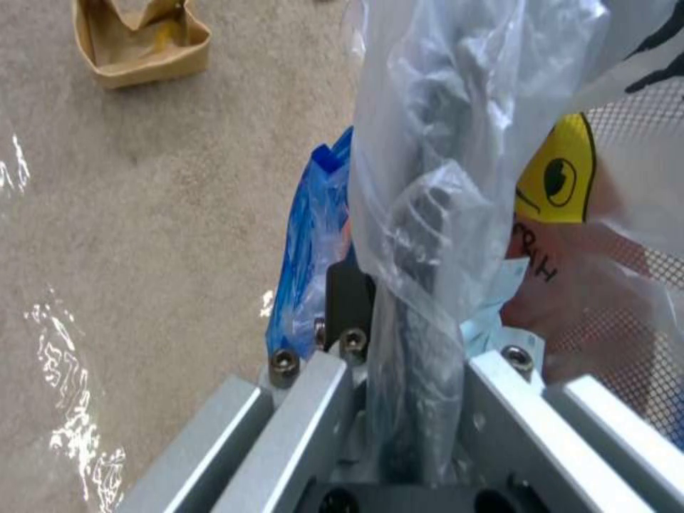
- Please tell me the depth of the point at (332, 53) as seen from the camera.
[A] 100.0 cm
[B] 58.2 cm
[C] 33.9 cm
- [B] 58.2 cm
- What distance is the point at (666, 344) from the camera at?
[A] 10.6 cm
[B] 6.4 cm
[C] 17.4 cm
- [C] 17.4 cm
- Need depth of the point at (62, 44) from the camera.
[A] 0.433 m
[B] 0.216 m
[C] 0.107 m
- [A] 0.433 m
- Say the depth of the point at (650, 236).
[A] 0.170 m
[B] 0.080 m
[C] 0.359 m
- [A] 0.170 m
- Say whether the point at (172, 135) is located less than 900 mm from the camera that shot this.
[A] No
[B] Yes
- [B] Yes
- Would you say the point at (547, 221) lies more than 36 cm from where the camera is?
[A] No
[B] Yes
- [A] No
